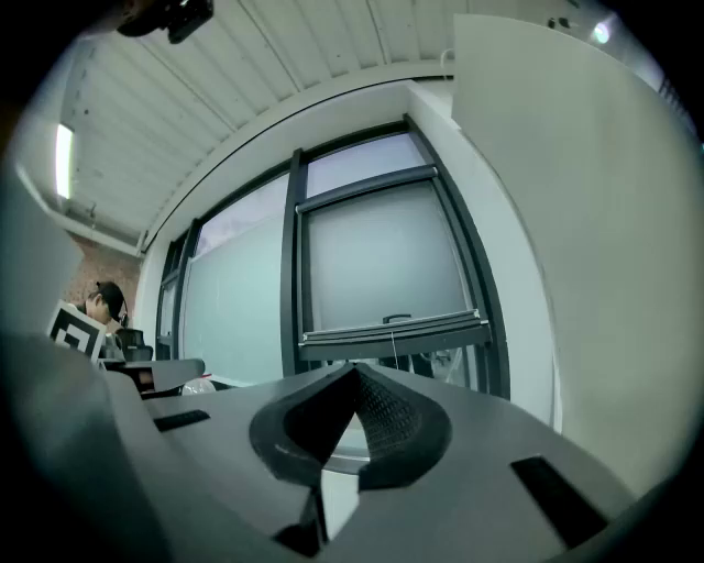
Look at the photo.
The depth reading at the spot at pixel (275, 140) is 1.112 m.
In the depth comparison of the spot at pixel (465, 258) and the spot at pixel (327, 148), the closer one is the spot at pixel (465, 258).
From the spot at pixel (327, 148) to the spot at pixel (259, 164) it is 0.684 m.
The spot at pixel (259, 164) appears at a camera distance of 1.282 m.
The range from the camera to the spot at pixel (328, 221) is 0.997 m.
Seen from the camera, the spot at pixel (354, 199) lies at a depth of 0.937 m.
